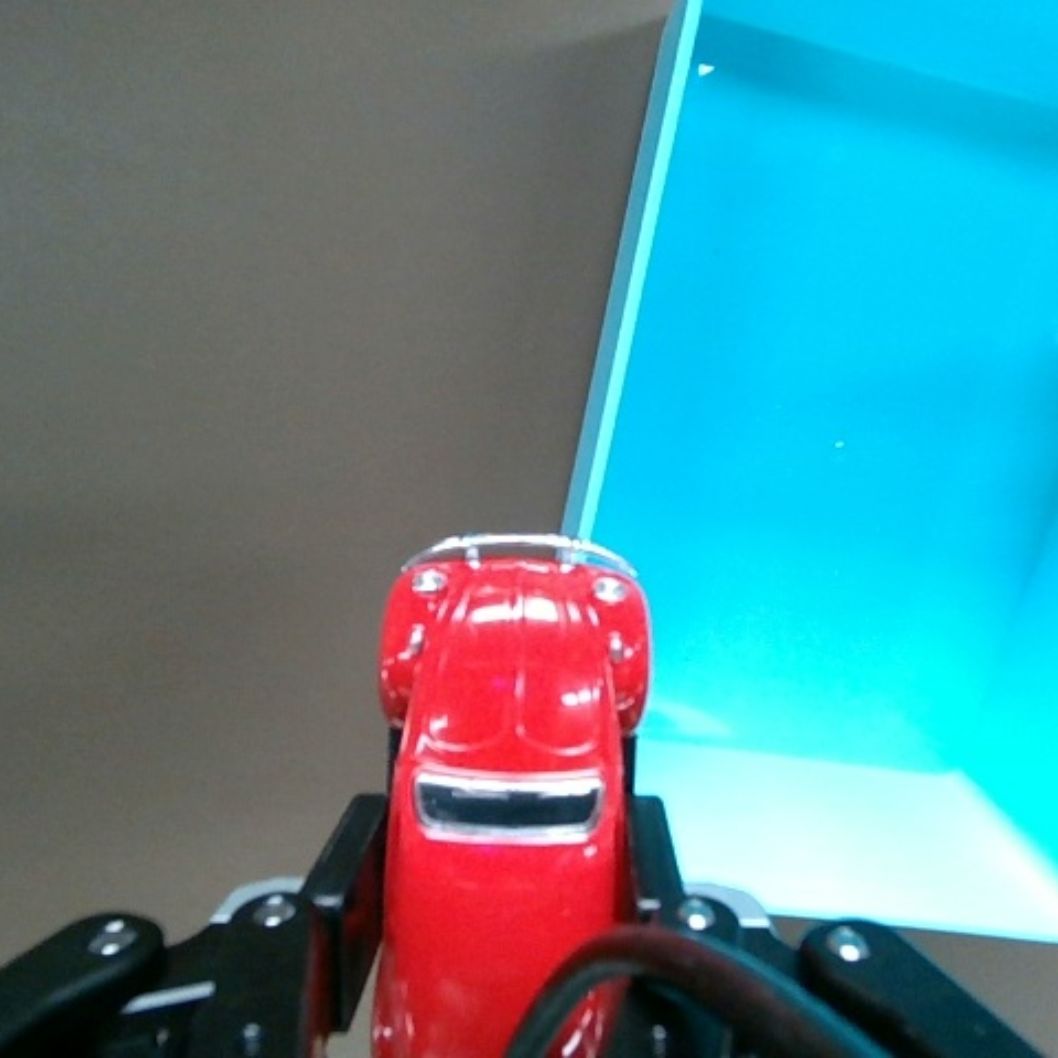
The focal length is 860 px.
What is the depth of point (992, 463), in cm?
38.3
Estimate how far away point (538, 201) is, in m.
0.325
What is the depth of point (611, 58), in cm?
31.4
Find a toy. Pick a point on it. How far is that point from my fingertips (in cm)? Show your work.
Where the fingertips would meet: at (511, 843), depth ~ 16.4 cm
Toy: at (512, 816), depth ~ 11.6 cm
Forward = object depth - fingertip depth = 11.6 - 16.4 = -4.8 cm
Right of the fingertips ~ 0.3 cm
Down from the fingertips ~ -2.1 cm
Distance = sqrt(forward**2 + right**2 + down**2) = sqrt((-4.8)**2 + 0.3**2 + (-2.1)**2) = 5.2 cm
